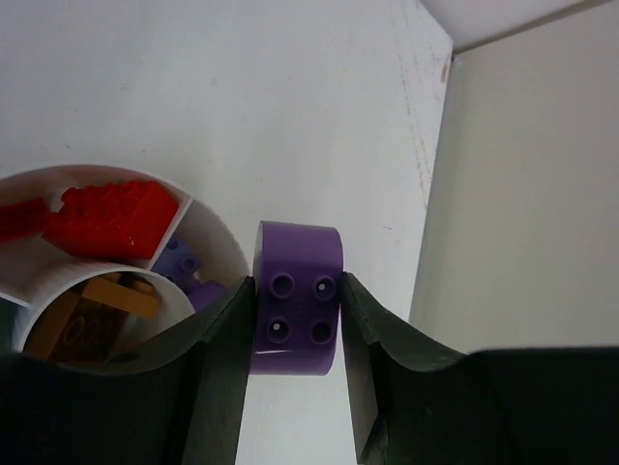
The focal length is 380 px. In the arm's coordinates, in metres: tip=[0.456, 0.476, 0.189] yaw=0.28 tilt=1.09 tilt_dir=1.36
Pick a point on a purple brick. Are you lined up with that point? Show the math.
Purple brick: at (298, 256)
Going straight down, the gripper lands at: (298, 284)
Offset right in the picture ≈ -0.003 m
Offset up in the picture ≈ 0.011 m
Picture right, in the arm's axes = (cos(yaw), sin(yaw)) = (cos(0.28), sin(0.28)) = (0.961, 0.276)
Picture up, in the arm's axes = (-sin(yaw), cos(yaw)) = (-0.276, 0.961)
Move = offset right × picture right + offset up × picture up = -0.003 × (0.961, 0.276) + 0.011 × (-0.276, 0.961) = (-0.006, 0.010) m
New position = tip + move = (0.456, 0.476) + (-0.006, 0.010) = (0.450, 0.486) m
Length of the move = √((-0.006)² + 0.010²) = 0.012 m
Lined up (within 0.02 m)? 0.012 < 0.02, so yes
